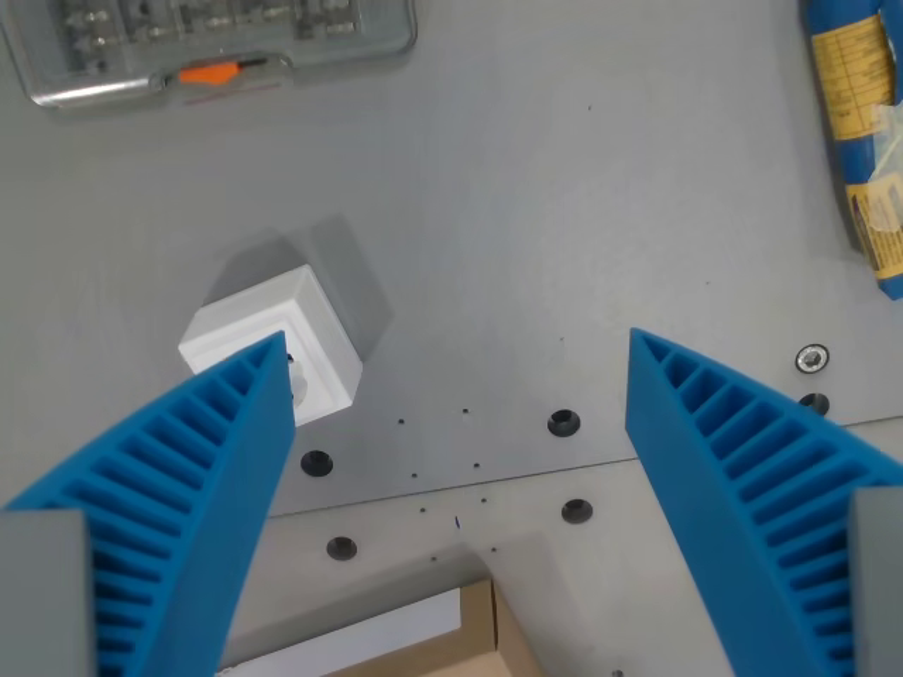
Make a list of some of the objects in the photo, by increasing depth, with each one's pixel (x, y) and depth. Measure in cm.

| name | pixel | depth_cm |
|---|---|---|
| blue and yellow package | [852, 52] | 36.5 |
| clear plastic case | [65, 52] | 36.6 |
| white box | [325, 367] | 40.2 |
| cardboard box | [471, 631] | 47.8 |

